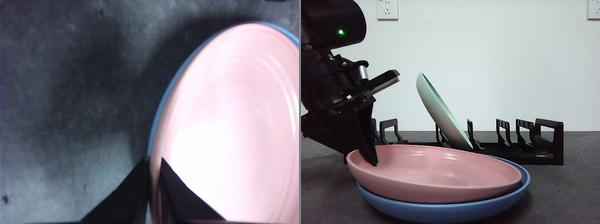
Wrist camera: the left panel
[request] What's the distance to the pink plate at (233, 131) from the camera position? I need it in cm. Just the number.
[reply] 18.2
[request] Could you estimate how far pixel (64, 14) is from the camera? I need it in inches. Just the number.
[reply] 4.9
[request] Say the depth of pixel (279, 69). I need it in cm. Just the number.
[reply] 19.2
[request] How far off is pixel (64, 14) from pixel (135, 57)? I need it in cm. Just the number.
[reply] 4.9
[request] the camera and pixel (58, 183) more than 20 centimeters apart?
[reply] no
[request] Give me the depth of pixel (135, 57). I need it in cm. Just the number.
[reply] 14.5
